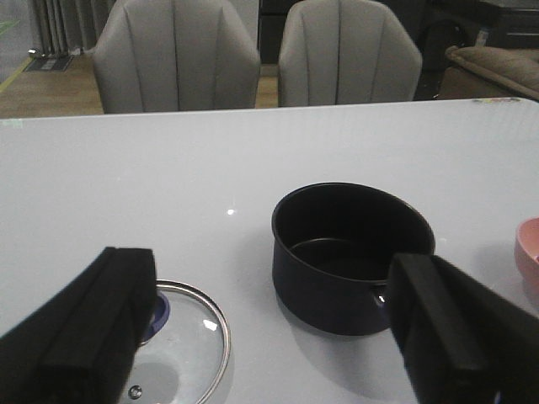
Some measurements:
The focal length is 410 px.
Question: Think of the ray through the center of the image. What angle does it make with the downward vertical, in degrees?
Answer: 55

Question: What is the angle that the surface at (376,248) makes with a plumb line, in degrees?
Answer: 10

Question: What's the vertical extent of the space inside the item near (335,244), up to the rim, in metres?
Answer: 0.086

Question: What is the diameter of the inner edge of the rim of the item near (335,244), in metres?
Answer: 0.152

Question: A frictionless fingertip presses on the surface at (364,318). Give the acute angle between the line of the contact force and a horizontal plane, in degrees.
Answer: 8

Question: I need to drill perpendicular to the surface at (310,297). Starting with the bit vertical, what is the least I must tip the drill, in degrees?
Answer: 84

